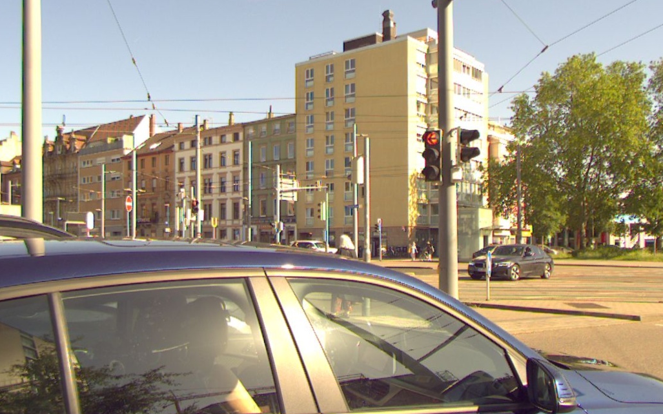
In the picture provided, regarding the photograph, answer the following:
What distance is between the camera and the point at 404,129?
2727 inches

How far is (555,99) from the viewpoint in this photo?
72.2 m

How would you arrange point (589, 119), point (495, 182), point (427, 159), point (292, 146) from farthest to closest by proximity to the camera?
point (292, 146)
point (495, 182)
point (589, 119)
point (427, 159)

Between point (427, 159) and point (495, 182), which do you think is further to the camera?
point (495, 182)

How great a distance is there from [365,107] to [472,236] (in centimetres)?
2471

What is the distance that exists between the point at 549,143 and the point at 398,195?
54.8 ft

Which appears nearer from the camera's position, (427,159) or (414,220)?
(427,159)

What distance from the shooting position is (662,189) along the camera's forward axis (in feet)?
219

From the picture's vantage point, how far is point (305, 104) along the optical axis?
77435mm

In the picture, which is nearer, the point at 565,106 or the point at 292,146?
the point at 565,106

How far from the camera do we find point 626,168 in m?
63.9

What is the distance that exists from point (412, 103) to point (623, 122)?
20.7 meters

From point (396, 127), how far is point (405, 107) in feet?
7.33

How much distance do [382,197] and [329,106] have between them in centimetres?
1296

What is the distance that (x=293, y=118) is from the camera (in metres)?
78.5

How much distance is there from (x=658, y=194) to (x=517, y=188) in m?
14.7

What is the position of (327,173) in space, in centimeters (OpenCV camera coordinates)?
(-55, -375, 7509)

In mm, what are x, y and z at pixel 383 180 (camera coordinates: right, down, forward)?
(5503, -2726, 70531)

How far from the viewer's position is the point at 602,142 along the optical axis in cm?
6413

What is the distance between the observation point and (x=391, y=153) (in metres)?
70.0

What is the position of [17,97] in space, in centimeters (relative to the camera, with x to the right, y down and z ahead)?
(-422, -141, 825)

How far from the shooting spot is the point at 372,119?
71.7 metres

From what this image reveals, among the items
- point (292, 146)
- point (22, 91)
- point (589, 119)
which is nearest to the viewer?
point (22, 91)
